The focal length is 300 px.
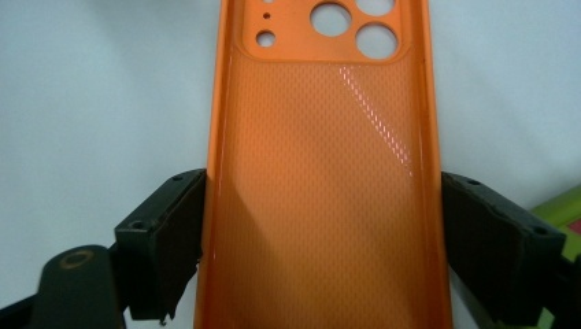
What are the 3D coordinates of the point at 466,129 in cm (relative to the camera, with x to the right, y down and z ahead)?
(6.4, -1.3, 10.7)

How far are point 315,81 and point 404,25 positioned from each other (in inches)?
1.44

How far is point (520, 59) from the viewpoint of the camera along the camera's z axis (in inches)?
4.44

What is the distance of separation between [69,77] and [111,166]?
0.139ft

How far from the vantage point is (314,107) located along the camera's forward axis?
0.096m

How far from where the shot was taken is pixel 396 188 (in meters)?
0.090

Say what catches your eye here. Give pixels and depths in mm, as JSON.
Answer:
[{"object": "orange case", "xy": [322, 170], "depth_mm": 92}]

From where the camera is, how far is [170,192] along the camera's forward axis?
2.94 inches

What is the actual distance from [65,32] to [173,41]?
4.6cm

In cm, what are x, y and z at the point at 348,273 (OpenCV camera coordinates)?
(1.7, 3.1, 8.5)

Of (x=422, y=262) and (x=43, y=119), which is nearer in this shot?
(x=422, y=262)

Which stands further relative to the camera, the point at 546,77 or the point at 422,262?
the point at 546,77

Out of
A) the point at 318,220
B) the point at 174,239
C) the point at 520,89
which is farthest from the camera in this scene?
the point at 520,89

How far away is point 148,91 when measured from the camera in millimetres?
113

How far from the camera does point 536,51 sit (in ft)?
0.372

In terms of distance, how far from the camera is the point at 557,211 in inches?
3.13

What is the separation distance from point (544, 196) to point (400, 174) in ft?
0.178

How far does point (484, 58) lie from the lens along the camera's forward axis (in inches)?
4.46
